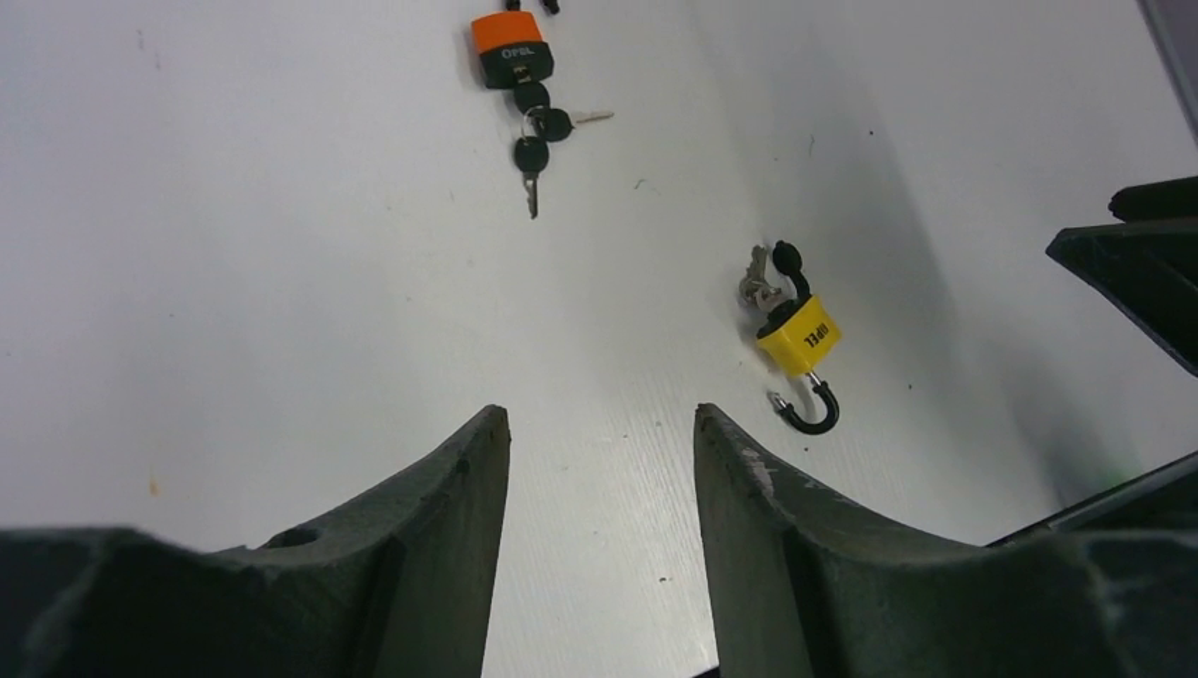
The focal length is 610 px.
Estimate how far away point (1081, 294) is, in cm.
47.3
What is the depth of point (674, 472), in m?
0.382
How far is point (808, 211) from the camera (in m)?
0.433
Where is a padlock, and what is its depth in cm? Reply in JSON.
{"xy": [509, 43], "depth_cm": 38.0}
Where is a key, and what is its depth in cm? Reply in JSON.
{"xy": [530, 154], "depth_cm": 39.1}
